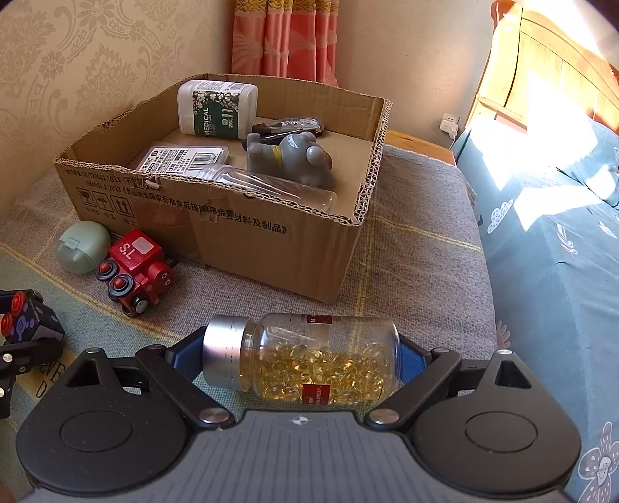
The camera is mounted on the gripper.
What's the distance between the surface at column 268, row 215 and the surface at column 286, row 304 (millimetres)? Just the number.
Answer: 72
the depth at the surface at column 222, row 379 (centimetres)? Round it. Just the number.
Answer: 11
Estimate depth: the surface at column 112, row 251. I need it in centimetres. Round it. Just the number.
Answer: 17
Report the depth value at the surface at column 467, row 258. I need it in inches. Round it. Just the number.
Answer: 9
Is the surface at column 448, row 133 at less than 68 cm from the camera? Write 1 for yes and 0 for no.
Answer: 0
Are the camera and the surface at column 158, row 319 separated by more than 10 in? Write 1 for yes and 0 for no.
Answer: 0
